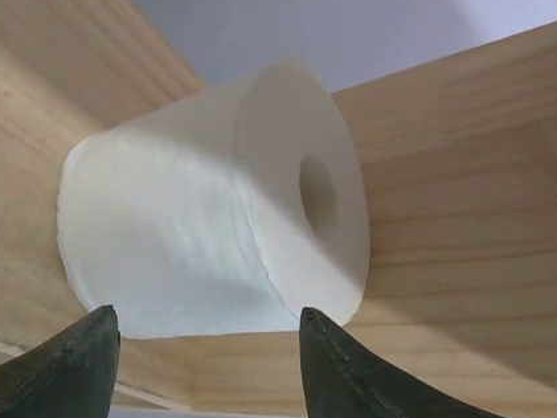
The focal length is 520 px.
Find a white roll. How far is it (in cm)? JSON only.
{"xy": [213, 218], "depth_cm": 17.9}
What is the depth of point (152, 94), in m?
0.290
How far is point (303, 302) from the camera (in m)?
0.195
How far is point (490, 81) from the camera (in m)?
0.258
